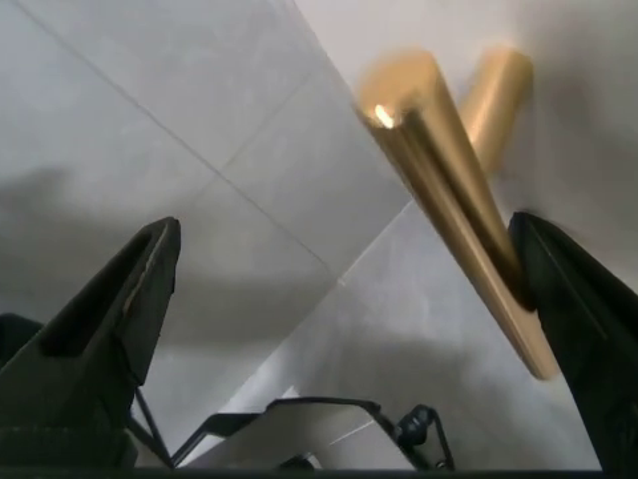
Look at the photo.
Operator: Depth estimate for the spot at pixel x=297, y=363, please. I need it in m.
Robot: about 0.902 meters
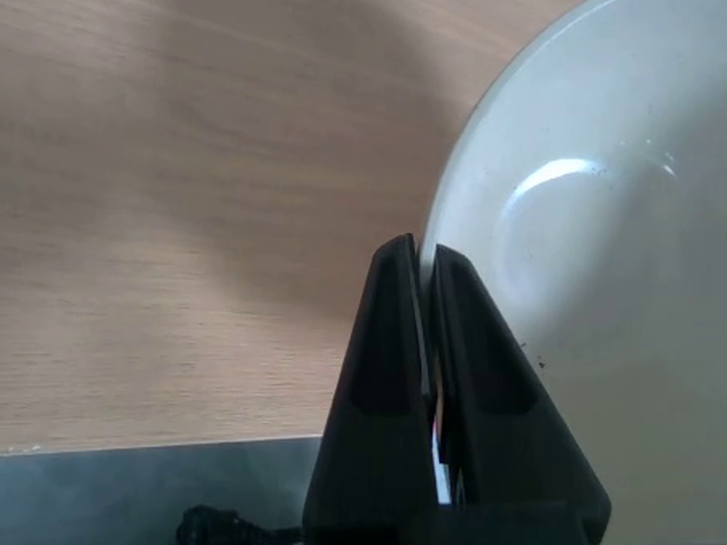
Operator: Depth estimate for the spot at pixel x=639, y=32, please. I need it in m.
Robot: about 0.118 meters
